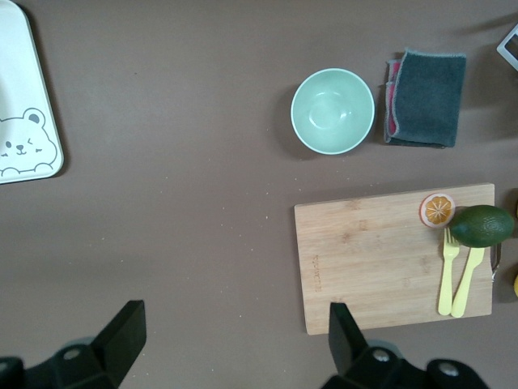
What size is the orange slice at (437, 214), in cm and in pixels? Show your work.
Actual size ≈ 5.6 cm
Opposite edges: (437, 193), (437, 227)
Size in the image = 227 − 193 = 34 px
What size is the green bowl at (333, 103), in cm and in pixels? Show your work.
Actual size ≈ 11.9 cm
Opposite edges: (313, 150), (352, 72)
Size in the image = √((352 − 313)² + (150 − 72)²) = 87 px
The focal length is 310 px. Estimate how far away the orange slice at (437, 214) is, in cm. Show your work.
Distance = focal length × actual size ÷ size in the image = 310 × 5.6 ÷ 34 = 51.1 cm
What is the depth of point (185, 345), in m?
0.576
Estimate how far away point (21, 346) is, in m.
0.578
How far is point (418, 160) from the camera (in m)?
0.508
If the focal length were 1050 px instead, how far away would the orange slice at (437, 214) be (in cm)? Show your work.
Distance = focal length × actual size ÷ size in the image = 1050 × 5.6 ÷ 34 = 172.9 cm
